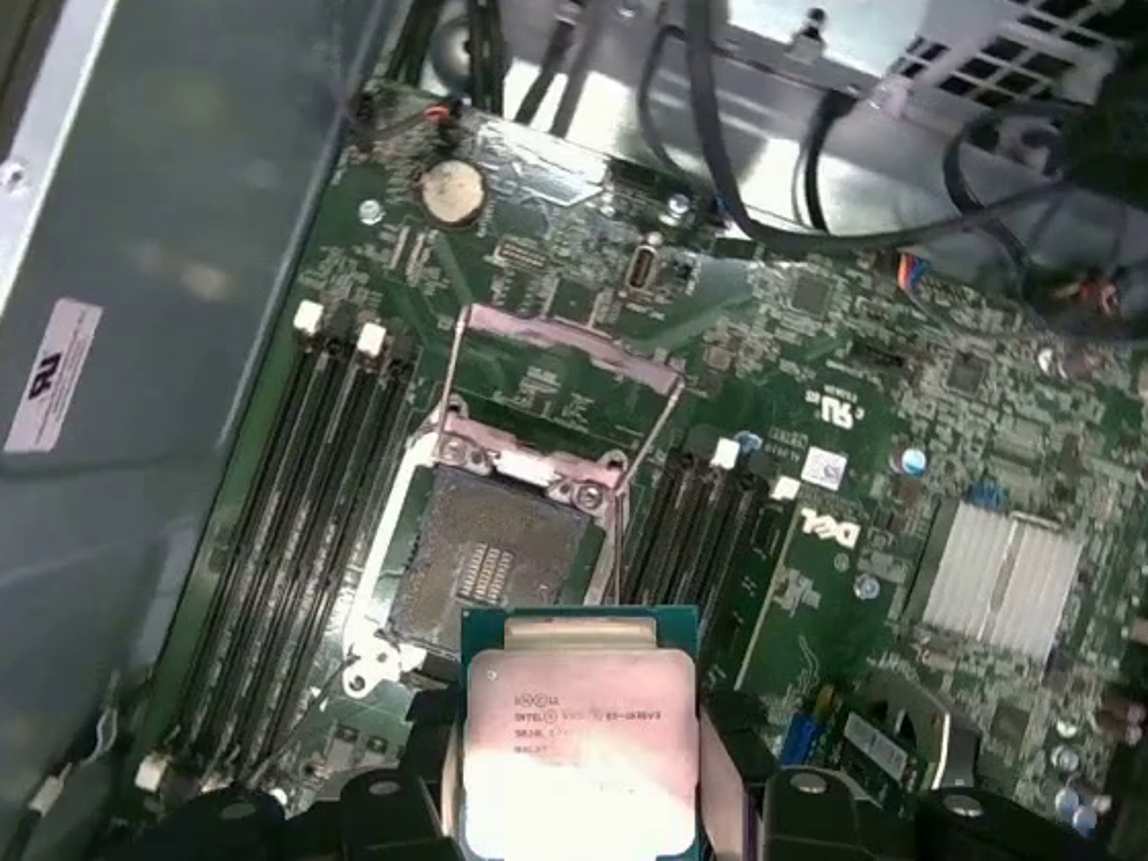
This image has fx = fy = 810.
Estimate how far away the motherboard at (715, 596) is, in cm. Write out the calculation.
Real span: about 31.4 cm
Edges: (240, 435), (1136, 740)
Span in the image = sqrt((1136 - 240)^2 + (740 - 435)^2) = 946 px
Distance = focal length * real span / span in the image = 810 * 31.4 / 946 = 26.9 cm
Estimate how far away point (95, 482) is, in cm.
18.5
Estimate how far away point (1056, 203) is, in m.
0.263
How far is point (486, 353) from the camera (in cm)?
26.7
